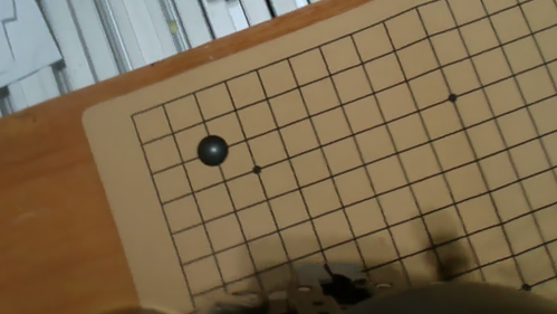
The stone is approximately 2 centimetres in width.
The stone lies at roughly 35 centimetres from the camera.
